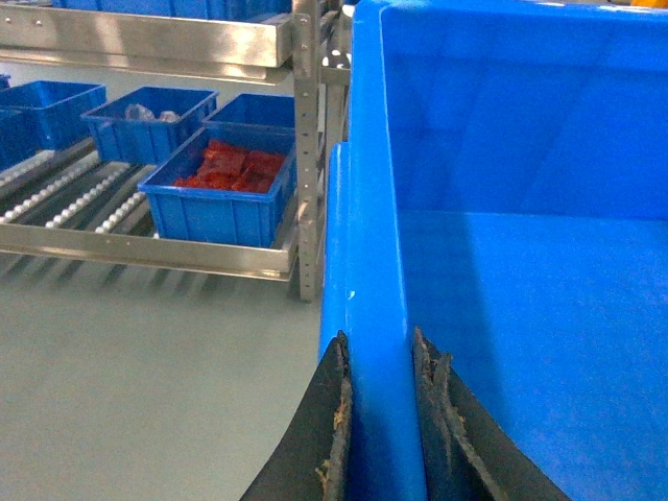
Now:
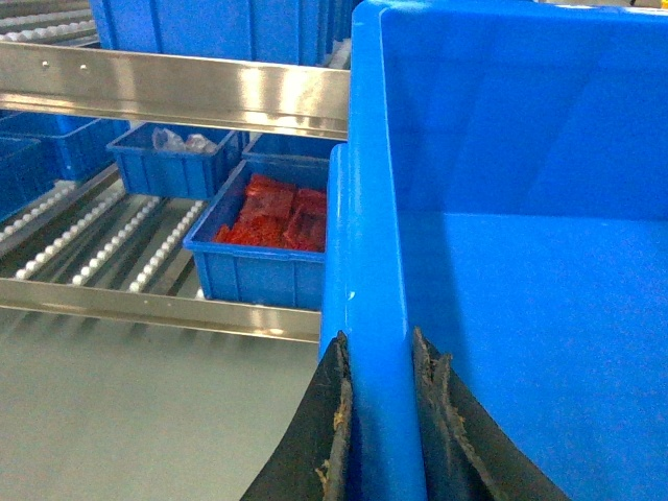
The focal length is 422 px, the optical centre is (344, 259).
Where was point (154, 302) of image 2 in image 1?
[115, 241]
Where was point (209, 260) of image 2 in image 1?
[160, 201]
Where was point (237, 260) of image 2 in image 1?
[184, 200]
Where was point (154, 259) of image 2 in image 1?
[120, 210]
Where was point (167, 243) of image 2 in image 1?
[132, 199]
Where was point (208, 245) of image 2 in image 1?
[159, 188]
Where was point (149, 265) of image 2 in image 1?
[114, 215]
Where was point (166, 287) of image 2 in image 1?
[127, 231]
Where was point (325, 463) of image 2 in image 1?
on the gripper
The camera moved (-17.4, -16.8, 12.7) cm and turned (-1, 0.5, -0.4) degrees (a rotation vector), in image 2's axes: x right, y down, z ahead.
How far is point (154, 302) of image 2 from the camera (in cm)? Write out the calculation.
Same point in image 1: (115, 241)
Lens distortion: small
With the camera's turn undone = (115, 241) rotated by (1, -0.5, 0.4) degrees = (110, 232)
Shift in y = 232 − 302 = -70 px
Pixels from centre = 232 − 259 = -27 px
Depth = (focal length × move down − pixels from centre × move ahead) / shift = (422 × (-16.8) − (-27) × 12.7) / (-70) = (-7089.6 − (-342.9)) / (-70) = -6746.7 / (-70) = 96.4 cm
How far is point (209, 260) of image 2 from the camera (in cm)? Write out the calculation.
Same point in image 1: (160, 201)
Lens distortion: small
With the camera's turn undone = (160, 201) rotated by (1, -0.5, 0.4) degrees = (156, 192)
Shift in y = 192 − 260 = -68 px
Pixels from centre = 192 − 259 = -67 px
Depth = (focal length × move down − pixels from centre × move ahead) / shift = (422 × (-16.8) − (-67) × 12.7) / (-68) = (-7089.6 − (-850.9)) / (-68) = -6238.7 / (-68) = 91.7 cm
